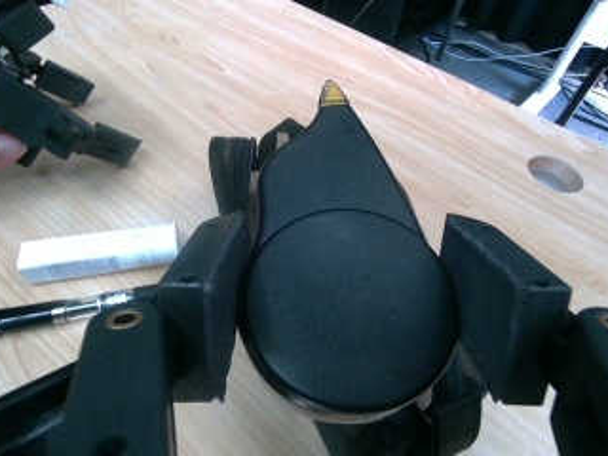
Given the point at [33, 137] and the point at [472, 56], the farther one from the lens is the point at [472, 56].
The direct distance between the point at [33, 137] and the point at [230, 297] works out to 22.8 cm.
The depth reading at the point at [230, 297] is 8.6 cm.
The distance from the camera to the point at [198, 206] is 29.9 cm.
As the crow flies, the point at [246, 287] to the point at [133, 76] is 38.0 cm.
